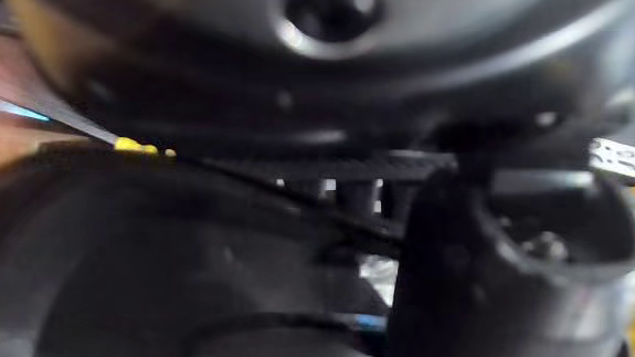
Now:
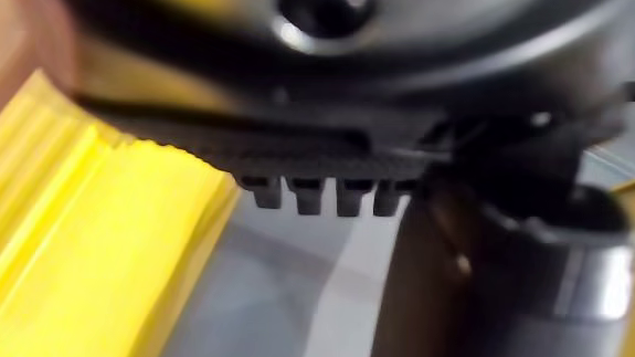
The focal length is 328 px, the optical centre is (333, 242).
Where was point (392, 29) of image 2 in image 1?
moved
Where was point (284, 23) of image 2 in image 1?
moved
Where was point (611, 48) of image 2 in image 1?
on the gripper
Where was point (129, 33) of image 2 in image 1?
on the gripper
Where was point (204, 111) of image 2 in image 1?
on the gripper
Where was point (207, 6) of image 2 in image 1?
moved
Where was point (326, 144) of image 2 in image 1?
on the gripper
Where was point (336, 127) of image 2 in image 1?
on the gripper
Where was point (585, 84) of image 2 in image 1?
on the gripper
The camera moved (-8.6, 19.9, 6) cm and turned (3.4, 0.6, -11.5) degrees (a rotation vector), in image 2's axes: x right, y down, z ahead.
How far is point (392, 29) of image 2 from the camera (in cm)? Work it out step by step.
Match in image 1: it moved, so can't triangulate
Depth: about 4.1 cm
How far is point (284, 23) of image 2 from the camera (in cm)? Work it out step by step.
Match in image 1: it moved, so can't triangulate
Depth: about 4.2 cm
